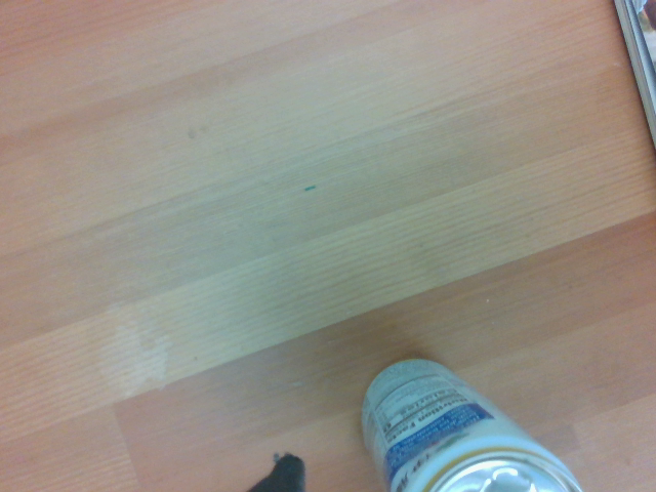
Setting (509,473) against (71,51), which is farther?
(71,51)

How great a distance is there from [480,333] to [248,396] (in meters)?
0.122

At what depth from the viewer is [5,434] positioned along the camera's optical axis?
30.9 cm

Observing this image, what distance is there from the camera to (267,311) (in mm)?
318

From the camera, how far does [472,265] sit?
32.2 centimetres

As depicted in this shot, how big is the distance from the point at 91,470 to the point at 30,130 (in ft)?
0.569

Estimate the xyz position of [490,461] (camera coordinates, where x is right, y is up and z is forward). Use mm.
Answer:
(45, -62, 175)

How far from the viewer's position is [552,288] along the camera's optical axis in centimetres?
32.3

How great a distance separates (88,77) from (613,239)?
0.929ft

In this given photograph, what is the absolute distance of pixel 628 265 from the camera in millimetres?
325

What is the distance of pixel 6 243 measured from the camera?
0.315 meters

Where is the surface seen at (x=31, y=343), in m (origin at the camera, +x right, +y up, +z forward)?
(-0.148, -0.052, 0.313)

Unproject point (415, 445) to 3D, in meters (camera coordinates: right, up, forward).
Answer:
(0.029, -0.069, 0.209)

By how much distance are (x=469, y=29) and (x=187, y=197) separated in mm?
173

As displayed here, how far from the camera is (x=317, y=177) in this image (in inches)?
12.73

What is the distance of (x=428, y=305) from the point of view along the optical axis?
1.051 feet

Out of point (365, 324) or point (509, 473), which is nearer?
point (509, 473)

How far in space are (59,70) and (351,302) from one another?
191 mm

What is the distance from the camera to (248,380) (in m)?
0.315

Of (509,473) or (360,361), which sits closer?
(509,473)

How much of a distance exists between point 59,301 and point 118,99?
0.107 m
